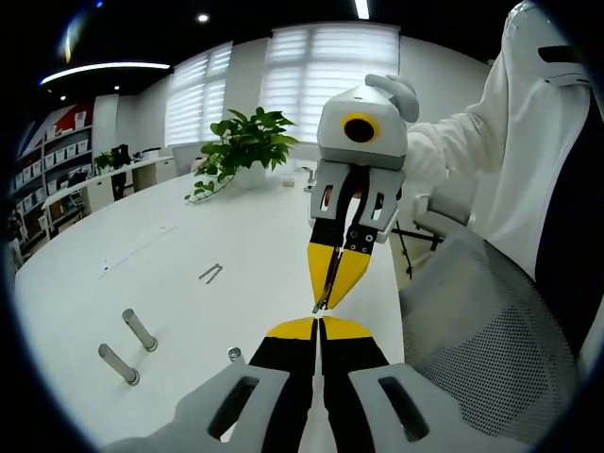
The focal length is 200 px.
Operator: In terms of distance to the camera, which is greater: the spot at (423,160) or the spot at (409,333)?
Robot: spot at (409,333)
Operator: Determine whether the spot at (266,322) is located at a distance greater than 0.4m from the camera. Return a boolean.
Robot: False
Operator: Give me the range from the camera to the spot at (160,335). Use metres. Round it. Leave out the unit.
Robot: 0.19
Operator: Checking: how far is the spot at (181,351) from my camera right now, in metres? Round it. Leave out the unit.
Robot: 0.18
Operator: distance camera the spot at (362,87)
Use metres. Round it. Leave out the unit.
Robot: 0.13
